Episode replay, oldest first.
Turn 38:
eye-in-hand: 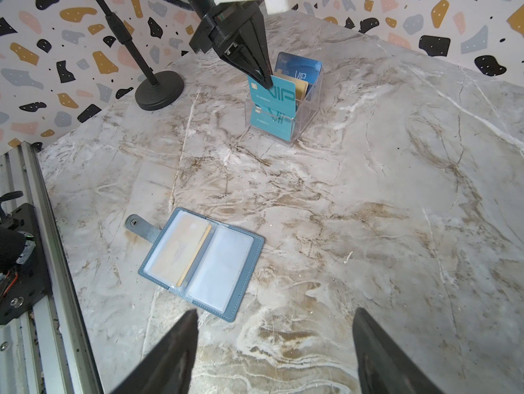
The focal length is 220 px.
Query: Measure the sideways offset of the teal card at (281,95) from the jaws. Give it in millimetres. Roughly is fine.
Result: right: 15
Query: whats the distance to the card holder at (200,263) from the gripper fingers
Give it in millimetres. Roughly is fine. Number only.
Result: 228
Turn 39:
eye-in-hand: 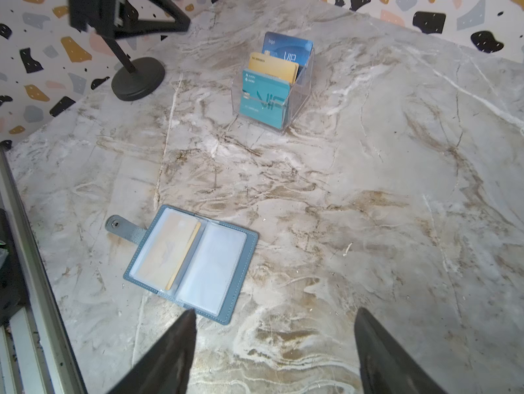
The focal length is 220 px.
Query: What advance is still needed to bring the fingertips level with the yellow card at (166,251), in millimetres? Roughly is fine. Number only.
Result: 167
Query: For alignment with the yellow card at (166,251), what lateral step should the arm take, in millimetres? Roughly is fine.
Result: left: 140
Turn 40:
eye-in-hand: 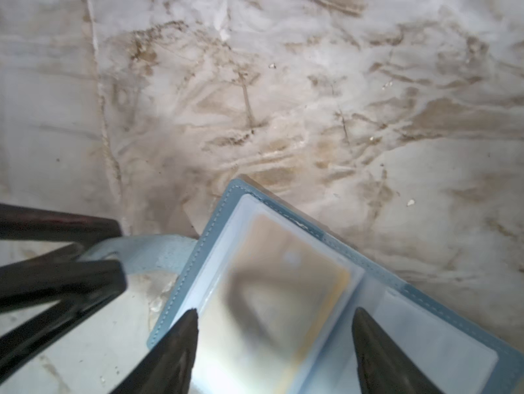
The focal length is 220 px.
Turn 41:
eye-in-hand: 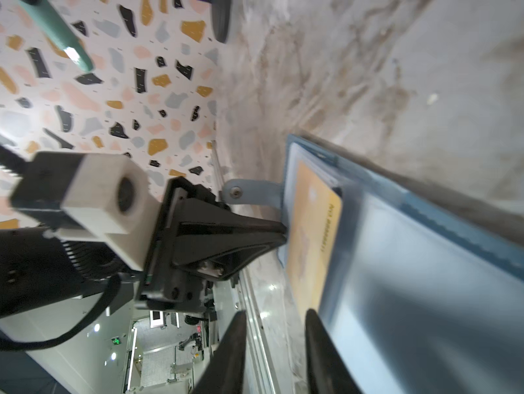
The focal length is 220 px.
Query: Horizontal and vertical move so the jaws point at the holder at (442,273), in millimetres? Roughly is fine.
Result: right: 51 / up: 38
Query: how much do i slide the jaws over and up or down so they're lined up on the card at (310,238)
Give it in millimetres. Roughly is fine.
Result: right: 21 / up: 9
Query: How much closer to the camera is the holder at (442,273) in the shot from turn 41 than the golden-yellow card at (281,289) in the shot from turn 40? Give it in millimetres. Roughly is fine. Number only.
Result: 47
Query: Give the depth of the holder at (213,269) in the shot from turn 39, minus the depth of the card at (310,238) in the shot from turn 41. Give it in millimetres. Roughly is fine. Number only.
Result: 142
